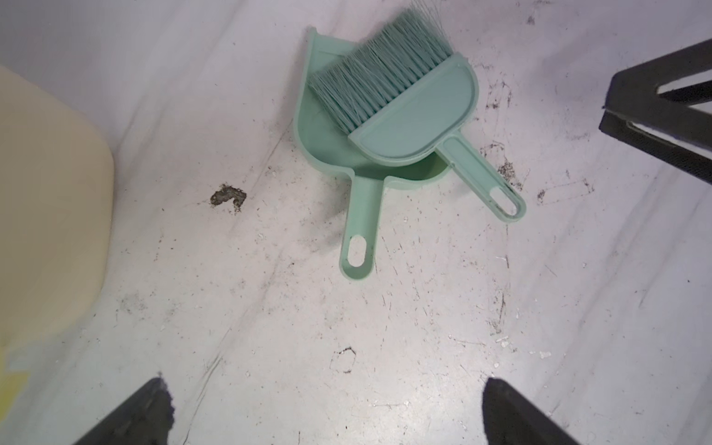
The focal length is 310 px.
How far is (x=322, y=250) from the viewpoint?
27.7cm

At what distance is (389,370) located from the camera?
0.899 ft

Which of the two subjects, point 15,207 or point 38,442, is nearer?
point 15,207

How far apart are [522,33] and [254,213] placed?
0.298 meters

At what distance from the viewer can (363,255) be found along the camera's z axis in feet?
0.897

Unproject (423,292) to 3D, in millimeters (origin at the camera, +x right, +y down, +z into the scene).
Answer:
(58, 58, 282)

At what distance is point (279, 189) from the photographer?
27.8cm

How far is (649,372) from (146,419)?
0.383m

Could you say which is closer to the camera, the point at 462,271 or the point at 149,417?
the point at 149,417

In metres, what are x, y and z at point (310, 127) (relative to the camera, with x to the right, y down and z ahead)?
(-0.043, -0.081, 0.282)

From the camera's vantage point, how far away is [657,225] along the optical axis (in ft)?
1.000

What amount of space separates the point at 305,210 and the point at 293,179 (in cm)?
2.8

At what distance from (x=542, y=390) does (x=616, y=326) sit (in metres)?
0.085

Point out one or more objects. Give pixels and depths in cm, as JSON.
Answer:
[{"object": "brush", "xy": [417, 105], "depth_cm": 27.2}, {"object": "pan", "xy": [322, 140], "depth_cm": 28.1}]

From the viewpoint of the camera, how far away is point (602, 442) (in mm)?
285

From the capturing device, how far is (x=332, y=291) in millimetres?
275

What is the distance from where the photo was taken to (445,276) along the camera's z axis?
285mm
